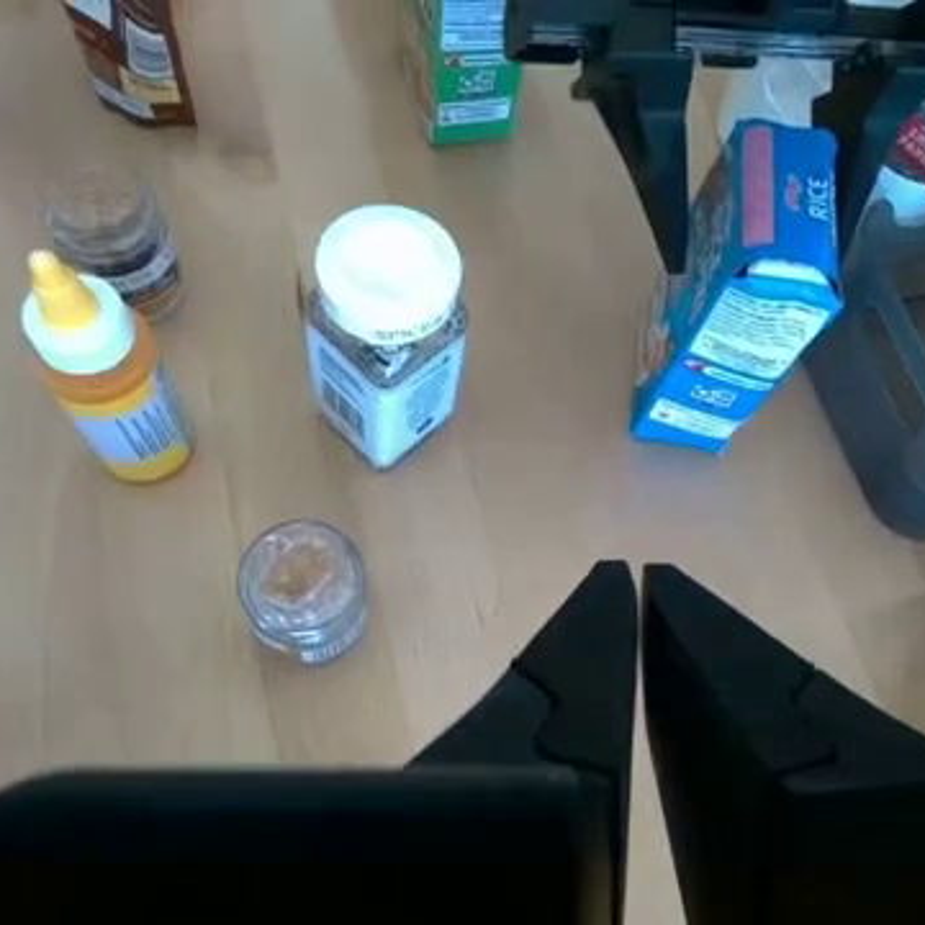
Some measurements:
Input: Measured from the gripper's fingertips, which is farther: the white-capped jar at [381, 307] or the yellow squeeze bottle?
Output: yellow squeeze bottle
Input: Between the small jar at [109, 229] and the blue-and-white carton at [748, 307], which object is the farther one from the gripper's fingertips?
Output: small jar
